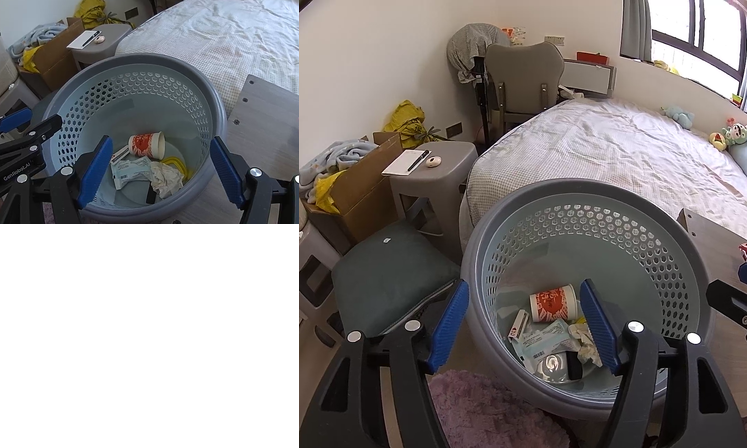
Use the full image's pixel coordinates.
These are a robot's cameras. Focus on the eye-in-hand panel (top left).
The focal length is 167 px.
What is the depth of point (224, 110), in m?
0.195
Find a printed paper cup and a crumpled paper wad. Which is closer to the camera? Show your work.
Printed paper cup: pixel (146, 143), depth ≈ 38.5 cm
Crumpled paper wad: pixel (165, 178), depth ≈ 32.8 cm
Comparison: 32.8 < 38.5
Closer to the camera: crumpled paper wad
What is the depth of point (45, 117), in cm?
20.8
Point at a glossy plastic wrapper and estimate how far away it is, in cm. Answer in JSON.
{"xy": [129, 171], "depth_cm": 35.6}
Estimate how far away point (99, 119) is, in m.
0.334
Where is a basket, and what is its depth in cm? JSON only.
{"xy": [217, 103], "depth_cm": 19.8}
